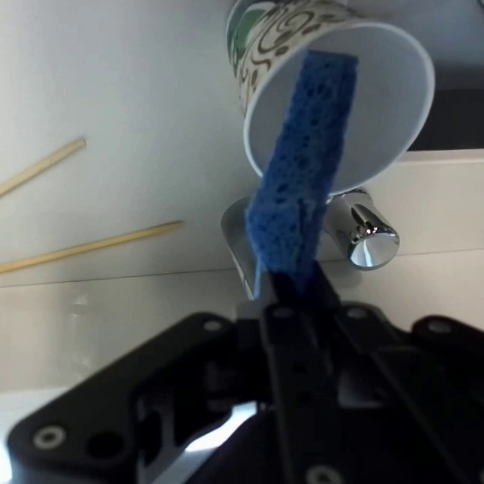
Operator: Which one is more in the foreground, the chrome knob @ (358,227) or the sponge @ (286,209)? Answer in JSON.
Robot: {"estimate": "sponge"}
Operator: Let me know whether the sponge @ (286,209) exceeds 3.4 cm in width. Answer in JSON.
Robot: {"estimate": false}
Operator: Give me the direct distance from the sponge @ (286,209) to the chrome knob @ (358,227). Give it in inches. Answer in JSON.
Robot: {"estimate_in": 9}
